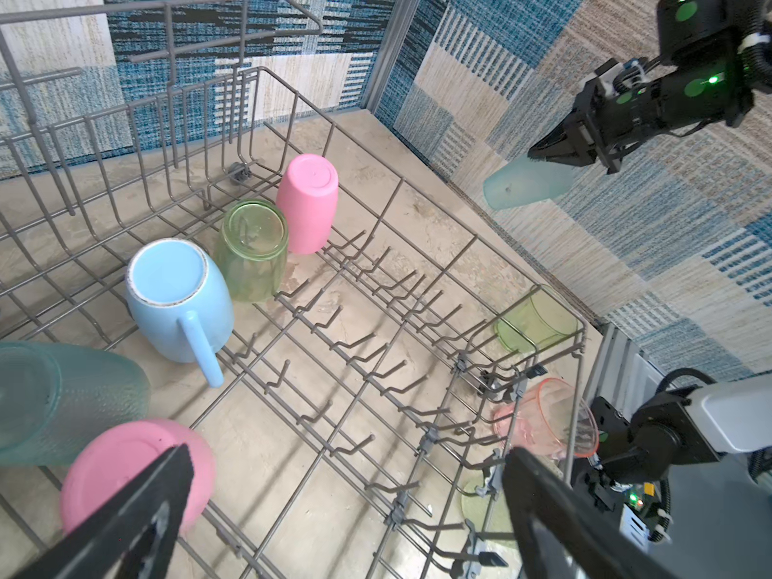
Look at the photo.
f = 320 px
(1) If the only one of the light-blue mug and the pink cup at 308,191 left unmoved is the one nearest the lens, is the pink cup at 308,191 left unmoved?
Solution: no
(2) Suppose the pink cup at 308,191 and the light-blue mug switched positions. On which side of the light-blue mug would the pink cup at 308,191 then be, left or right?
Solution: left
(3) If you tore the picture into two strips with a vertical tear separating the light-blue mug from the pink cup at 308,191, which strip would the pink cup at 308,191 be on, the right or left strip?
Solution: right
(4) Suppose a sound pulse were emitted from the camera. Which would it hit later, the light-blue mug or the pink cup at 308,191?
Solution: the pink cup
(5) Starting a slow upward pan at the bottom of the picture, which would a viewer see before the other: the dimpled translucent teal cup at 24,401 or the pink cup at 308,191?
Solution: the dimpled translucent teal cup
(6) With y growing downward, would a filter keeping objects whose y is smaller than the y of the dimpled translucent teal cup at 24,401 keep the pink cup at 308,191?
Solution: yes
